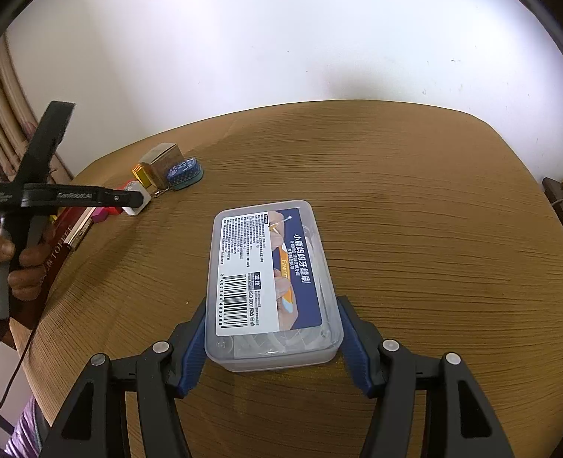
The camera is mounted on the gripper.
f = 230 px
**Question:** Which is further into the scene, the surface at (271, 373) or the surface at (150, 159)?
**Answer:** surface at (150, 159)

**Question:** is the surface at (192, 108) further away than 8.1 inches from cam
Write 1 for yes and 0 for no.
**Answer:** 1

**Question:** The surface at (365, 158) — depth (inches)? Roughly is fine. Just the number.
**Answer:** 10

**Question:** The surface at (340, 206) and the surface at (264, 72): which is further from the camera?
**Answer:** surface at (264, 72)

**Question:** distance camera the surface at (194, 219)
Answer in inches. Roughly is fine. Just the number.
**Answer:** 8

